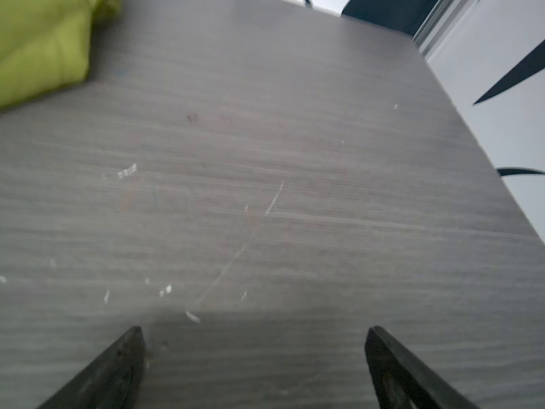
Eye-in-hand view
What depth would a depth sensor at the camera report for the larger olive-green cloth at 16,53?
=> 123 millimeters
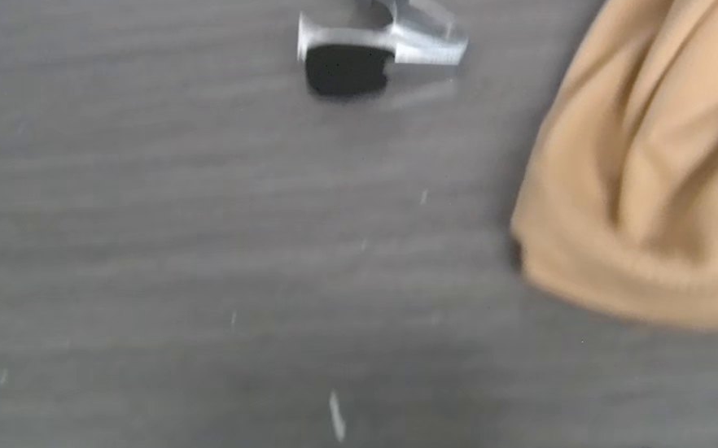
What depth would a depth sensor at the camera report for the small black-and-metal clip at 349,70?
=> 176 millimeters
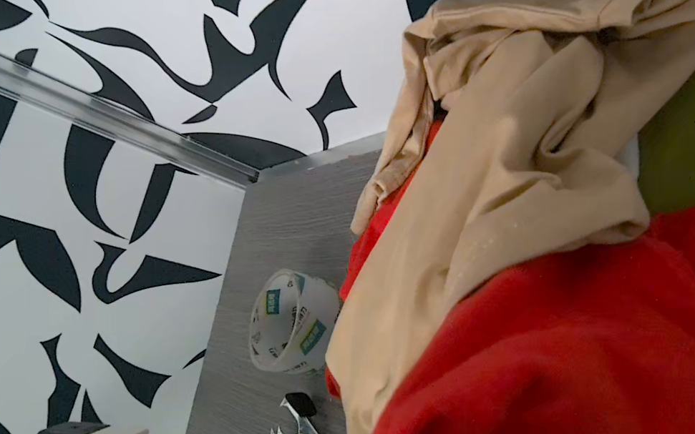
What depth would a depth sensor at the camera report for the small black-and-white clip at 305,430?
=> 432 millimeters
